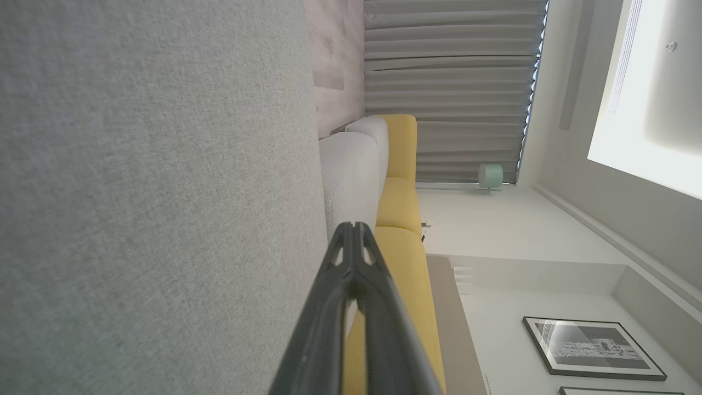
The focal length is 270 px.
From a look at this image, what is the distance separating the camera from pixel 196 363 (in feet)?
0.606

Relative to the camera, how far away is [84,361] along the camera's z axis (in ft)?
0.373

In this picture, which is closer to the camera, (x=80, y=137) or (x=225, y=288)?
(x=80, y=137)

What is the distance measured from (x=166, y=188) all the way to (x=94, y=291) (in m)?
0.068

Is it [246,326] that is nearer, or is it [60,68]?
[60,68]

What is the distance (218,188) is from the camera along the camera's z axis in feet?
0.698

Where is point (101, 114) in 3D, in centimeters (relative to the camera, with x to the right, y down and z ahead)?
(-12.0, -4.5, 12.3)

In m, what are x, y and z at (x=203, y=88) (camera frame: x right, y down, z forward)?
(-0.110, -0.090, 0.196)

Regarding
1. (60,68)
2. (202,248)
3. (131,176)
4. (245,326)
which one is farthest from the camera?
(245,326)

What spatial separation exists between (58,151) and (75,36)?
54mm

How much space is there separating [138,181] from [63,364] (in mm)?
89

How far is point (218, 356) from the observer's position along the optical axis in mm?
209

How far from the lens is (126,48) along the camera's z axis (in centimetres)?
13.7

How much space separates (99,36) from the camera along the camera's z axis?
12.2 centimetres

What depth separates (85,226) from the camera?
0.116 metres

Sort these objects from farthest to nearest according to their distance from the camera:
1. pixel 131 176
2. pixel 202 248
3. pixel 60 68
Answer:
pixel 202 248
pixel 131 176
pixel 60 68

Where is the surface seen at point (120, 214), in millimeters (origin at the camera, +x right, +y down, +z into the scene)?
(-117, 3, 132)

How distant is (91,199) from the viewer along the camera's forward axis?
0.388 feet

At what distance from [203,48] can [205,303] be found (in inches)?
7.38

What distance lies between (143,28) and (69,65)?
0.189 feet

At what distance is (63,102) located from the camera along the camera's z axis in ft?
0.350

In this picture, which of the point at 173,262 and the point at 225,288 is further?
the point at 225,288

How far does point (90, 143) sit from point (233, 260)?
14.0 centimetres
